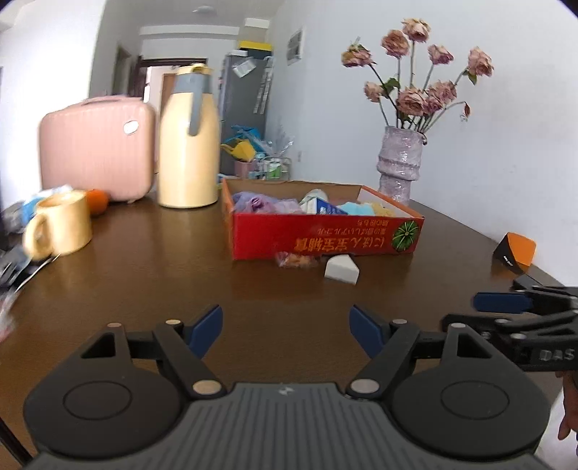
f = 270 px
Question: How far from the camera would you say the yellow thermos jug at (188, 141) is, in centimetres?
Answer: Approx. 48.9 centimetres.

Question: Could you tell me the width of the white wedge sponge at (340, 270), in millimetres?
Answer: Approx. 44 millimetres.

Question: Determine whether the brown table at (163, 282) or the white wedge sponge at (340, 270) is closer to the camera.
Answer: The brown table.

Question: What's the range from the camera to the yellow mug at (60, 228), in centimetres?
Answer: Approx. 29.1 centimetres.

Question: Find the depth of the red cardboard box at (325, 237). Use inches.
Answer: Approx. 15.1 inches.

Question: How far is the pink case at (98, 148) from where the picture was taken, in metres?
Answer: Approx. 0.454 metres.

